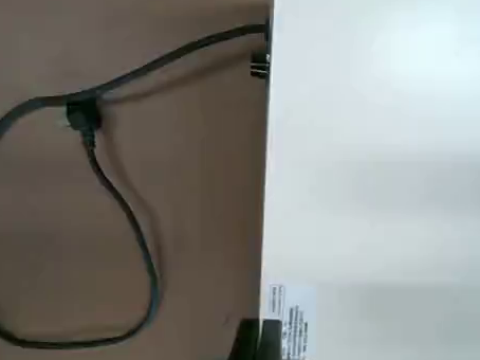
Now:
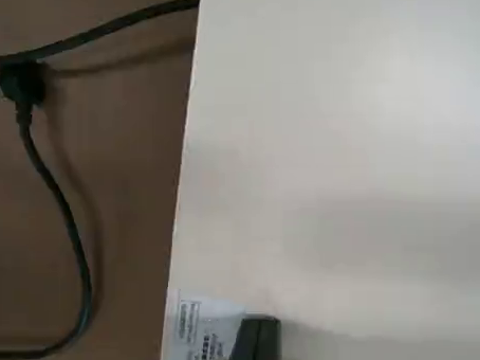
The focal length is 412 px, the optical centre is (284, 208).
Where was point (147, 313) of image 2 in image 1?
[205, 297]
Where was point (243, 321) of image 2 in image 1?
on the gripper
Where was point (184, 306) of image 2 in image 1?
[274, 289]
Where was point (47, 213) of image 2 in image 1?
[112, 221]
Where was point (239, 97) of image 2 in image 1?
[303, 136]
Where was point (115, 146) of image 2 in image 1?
[165, 159]
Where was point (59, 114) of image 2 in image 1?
[115, 136]
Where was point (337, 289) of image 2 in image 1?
[381, 264]
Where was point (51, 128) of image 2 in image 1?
[109, 149]
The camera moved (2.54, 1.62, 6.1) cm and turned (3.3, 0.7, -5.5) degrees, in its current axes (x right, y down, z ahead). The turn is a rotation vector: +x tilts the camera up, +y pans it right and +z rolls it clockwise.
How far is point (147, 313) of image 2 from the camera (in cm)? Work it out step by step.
In image 1: (205, 297)
Lens distortion: small
With the camera's turn undone = (205, 297) rotated by (-3.3, -0.7, 5.5) degrees = (189, 314)
Disparity in x = 189 - 147 = 42 px
Pixels from centre = 189 - 284 = -95 px
Depth = (focal length * move right - pixels from centre * move ahead) / disparity = (412 * 2.54 - (-95) * 6.1) / 42 = (1046.48 - (-579.5)) / 42 = 1625.98 / 42 = 38.7 cm
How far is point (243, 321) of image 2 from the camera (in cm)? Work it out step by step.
In image 1: it moves with the camera, so can't triangulate
Depth by eye: about 14.9 cm
